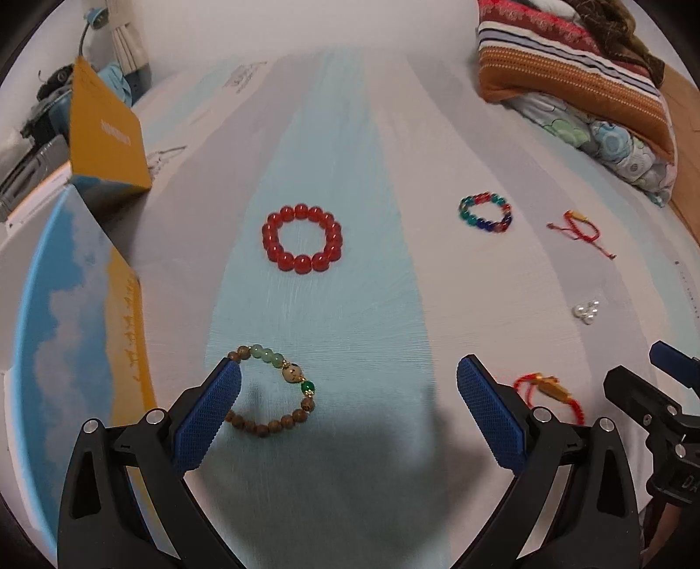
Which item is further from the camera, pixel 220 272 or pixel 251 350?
pixel 220 272

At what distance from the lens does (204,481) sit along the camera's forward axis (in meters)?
0.115

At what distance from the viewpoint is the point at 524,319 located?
17.8 centimetres

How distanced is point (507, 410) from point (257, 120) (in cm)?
51.4

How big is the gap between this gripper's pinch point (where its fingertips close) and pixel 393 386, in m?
0.044

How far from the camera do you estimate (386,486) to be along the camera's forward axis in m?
0.120

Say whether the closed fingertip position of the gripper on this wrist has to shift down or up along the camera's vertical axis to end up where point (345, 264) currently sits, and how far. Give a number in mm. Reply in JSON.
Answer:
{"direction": "up", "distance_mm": 53}

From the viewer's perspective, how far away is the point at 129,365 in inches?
5.09

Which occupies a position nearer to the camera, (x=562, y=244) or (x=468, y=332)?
(x=468, y=332)

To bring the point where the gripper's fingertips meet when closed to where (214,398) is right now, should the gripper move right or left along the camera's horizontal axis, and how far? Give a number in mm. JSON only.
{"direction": "left", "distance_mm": 49}

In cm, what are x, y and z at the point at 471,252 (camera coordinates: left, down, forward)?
(-10.7, -3.1, 21.5)

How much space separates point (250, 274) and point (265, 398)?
0.096 meters

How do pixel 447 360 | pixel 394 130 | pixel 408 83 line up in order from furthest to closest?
pixel 408 83, pixel 394 130, pixel 447 360

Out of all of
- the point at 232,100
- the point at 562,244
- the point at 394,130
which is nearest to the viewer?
the point at 562,244

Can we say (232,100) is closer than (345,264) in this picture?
No

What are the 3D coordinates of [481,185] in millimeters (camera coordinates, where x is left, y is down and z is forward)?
(-162, -124, 280)

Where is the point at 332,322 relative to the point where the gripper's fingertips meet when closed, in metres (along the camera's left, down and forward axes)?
(0.010, -0.012, 0.047)

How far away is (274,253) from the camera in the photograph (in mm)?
206

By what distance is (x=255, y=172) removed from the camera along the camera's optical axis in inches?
11.23

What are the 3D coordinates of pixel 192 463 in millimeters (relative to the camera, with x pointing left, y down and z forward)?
(48, 54, 60)

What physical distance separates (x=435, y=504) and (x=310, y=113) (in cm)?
53.7

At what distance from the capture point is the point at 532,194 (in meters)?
0.279

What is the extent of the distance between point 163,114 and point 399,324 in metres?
0.801

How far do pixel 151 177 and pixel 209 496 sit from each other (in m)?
0.417

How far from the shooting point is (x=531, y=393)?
14.5 centimetres

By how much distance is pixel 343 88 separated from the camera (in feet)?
1.630

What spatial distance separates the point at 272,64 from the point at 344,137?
24.80 inches
